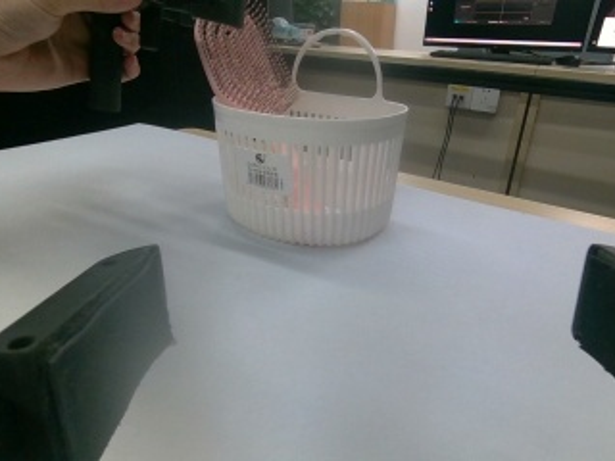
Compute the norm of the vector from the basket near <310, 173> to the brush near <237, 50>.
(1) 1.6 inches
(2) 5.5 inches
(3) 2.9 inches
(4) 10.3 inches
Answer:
2
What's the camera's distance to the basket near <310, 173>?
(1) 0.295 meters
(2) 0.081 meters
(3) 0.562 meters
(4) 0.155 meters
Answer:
1
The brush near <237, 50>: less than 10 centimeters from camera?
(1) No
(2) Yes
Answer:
1
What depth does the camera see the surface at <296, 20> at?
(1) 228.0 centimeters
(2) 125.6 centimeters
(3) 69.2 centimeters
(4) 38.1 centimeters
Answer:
1
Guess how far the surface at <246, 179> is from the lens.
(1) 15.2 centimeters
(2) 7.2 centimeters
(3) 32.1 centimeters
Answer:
3
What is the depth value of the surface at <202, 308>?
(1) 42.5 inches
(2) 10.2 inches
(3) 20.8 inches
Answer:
2
